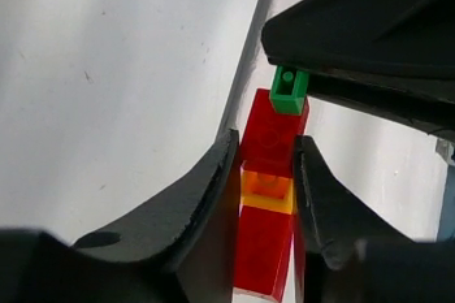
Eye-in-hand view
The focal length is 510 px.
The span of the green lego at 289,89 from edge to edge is 1.0 centimeters.
